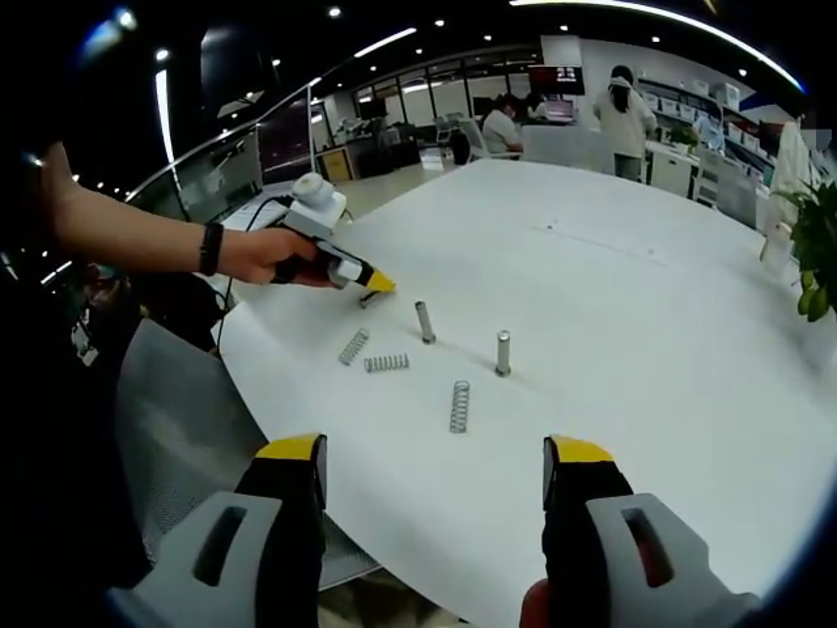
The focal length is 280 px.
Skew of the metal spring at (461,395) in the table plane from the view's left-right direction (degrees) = 80
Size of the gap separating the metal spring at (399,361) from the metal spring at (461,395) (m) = 0.063
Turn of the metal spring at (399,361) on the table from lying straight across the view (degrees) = 2
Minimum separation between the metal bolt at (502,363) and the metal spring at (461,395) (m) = 0.031
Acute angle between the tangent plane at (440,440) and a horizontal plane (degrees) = 0
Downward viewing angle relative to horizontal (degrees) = 41
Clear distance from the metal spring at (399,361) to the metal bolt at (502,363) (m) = 0.099
